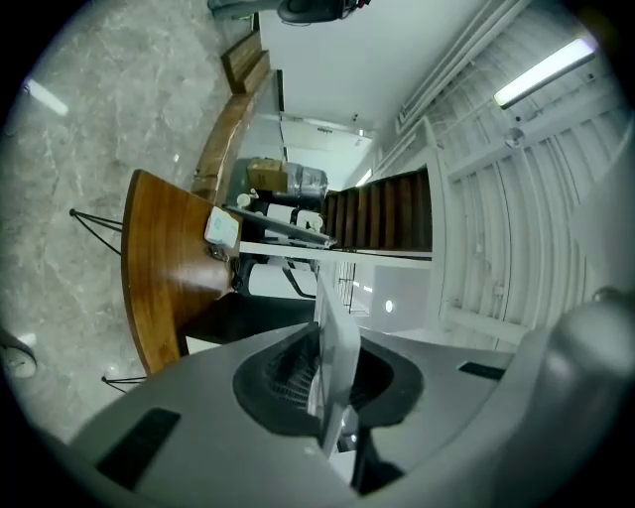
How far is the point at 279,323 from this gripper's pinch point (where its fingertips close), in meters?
0.379

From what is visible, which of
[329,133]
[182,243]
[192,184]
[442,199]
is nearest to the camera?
[182,243]

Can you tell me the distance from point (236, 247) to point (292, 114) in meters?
3.167

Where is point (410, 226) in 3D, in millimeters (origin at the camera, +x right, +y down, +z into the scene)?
(1383, -388, 2079)

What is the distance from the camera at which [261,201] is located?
195.4cm

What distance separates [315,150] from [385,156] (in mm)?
1728

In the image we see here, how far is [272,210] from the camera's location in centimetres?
199.0

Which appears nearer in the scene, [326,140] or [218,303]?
[218,303]

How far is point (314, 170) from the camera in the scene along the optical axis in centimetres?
218.0

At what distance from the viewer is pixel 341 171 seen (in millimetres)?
4233

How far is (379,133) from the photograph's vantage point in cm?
264.0

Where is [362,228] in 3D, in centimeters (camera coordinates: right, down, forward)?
(79.0, -43.2, 269.5)

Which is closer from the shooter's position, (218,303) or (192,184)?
(218,303)

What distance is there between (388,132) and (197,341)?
4023 millimetres

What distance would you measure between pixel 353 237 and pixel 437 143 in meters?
2.089

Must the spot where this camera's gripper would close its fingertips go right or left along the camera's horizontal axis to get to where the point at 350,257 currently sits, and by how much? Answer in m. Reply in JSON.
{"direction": "right", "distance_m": 0.305}

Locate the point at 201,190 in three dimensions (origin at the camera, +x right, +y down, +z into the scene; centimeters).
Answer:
(-102.3, -53.0, 104.8)

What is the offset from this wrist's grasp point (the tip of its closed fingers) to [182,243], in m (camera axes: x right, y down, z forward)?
(-0.382, -0.076, 0.211)

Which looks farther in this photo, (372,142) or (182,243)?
(372,142)

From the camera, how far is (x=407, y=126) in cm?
190.4

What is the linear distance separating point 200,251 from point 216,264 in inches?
4.84

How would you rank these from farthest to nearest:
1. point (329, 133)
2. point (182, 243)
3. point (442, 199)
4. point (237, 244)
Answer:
point (329, 133), point (442, 199), point (237, 244), point (182, 243)

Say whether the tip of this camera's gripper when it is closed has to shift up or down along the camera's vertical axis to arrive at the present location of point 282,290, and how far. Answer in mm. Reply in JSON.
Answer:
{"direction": "down", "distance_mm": 361}

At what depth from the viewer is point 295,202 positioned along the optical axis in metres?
2.355

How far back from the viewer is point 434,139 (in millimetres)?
1449

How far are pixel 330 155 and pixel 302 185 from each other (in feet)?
6.819

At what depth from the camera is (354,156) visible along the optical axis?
3.458 meters
